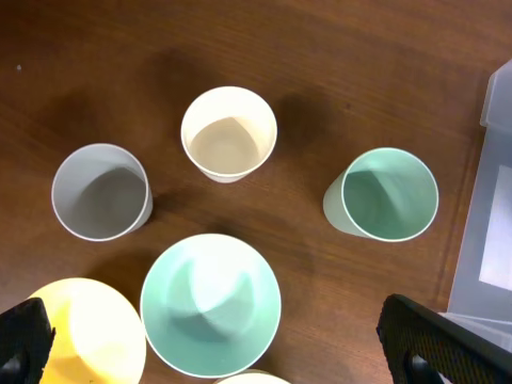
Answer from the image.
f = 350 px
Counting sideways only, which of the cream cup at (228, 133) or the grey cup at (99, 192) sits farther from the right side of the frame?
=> the grey cup
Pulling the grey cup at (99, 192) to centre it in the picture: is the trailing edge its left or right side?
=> left
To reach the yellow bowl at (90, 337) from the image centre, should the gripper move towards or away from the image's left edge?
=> towards
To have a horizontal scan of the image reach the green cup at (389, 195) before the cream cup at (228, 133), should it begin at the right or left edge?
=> right
